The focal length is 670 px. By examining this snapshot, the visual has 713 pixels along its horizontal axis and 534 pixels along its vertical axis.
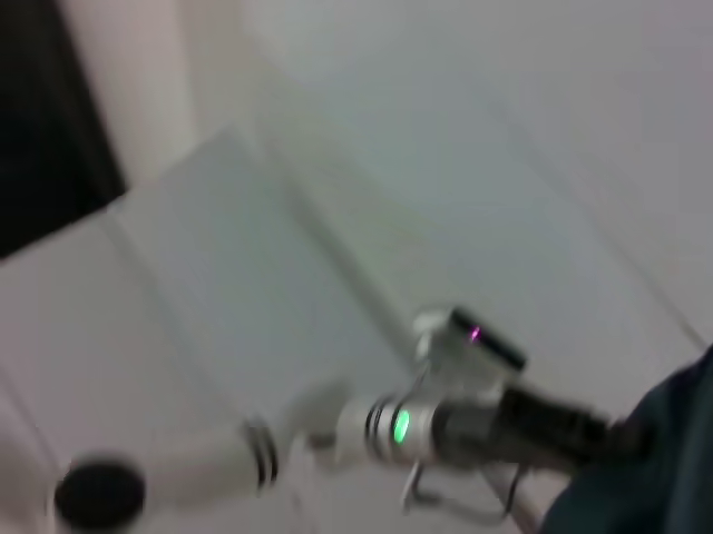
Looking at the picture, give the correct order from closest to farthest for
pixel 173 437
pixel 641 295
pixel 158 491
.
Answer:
pixel 158 491, pixel 641 295, pixel 173 437

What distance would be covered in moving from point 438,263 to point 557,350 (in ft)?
0.810

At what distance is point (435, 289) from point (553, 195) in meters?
0.414

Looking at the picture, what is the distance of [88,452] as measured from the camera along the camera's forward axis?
4.522ft

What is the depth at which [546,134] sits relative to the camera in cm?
72.2

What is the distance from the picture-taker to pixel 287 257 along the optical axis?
4.779 ft

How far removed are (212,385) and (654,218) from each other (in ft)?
3.314

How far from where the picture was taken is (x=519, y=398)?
377 millimetres

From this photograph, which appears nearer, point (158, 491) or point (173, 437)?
point (158, 491)

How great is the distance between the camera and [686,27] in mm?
524

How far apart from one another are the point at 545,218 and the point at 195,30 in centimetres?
93.8

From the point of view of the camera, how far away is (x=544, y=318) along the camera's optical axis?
91.8 cm

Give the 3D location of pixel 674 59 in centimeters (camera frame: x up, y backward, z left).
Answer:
(16.9, -54.8, -25.0)

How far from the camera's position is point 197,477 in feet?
1.704

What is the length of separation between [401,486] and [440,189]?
681 millimetres

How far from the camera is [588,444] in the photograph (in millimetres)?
353

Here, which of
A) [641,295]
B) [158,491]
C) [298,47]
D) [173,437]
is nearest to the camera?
[158,491]

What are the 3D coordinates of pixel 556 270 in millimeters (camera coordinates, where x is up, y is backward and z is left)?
(-2, -838, -238)

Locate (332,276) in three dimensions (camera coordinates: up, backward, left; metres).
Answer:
(-0.016, -1.444, 0.068)

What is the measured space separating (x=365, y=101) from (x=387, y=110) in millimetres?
49

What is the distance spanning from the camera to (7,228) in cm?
364.8

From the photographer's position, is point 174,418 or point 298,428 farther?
point 174,418

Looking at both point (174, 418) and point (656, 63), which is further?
point (174, 418)
